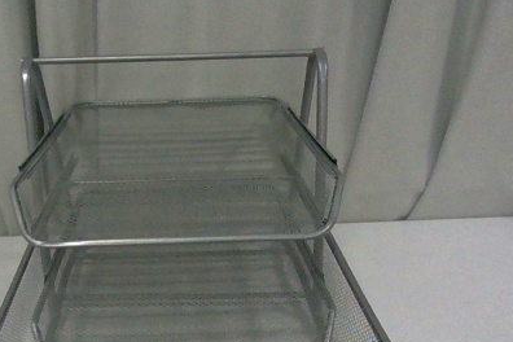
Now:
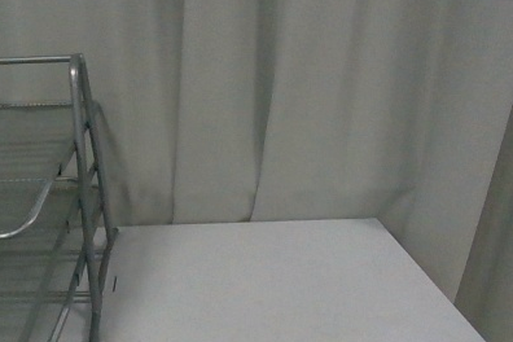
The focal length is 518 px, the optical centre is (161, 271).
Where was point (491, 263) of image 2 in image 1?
hidden
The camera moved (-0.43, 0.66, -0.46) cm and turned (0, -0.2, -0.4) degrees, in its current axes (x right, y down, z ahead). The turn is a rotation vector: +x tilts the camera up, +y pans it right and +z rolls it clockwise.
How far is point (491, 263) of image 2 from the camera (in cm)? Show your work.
In image 1: hidden, so can't triangulate
Estimated depth: about 76.3 cm
